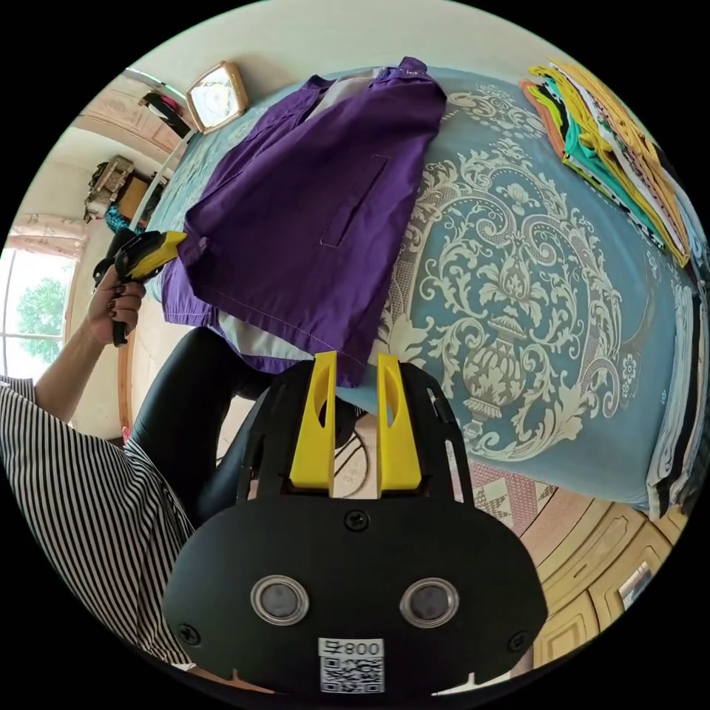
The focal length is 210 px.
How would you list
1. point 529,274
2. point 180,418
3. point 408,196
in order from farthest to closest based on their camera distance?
point 180,418
point 408,196
point 529,274

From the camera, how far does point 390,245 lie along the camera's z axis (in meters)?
0.195

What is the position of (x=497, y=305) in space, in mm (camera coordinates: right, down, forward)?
(139, -53, 168)

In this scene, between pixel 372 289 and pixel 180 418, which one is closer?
pixel 372 289

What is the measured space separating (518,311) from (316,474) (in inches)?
8.53

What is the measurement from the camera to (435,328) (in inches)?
7.35

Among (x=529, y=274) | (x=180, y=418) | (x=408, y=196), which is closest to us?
(x=529, y=274)

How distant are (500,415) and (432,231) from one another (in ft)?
0.659

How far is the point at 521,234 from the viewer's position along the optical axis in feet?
0.516

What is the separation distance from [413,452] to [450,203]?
0.848 feet

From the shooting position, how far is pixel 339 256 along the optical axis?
21.4 cm

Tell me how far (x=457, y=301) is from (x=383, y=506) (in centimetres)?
18.9

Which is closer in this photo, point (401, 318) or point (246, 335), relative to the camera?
point (401, 318)

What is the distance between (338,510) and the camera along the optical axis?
1.84 inches

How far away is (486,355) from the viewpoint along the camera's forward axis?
6.71 inches

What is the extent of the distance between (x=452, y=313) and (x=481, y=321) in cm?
2.8

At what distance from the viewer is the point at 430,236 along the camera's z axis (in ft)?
0.628

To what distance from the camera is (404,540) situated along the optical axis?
0.131 ft

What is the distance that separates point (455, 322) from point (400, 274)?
73mm

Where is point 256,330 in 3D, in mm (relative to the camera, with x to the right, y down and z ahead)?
(-118, -36, 234)

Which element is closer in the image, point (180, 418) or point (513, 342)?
point (513, 342)

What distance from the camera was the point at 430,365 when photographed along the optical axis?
187mm

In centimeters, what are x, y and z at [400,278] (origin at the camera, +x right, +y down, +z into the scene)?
(4.8, -8.4, 20.0)
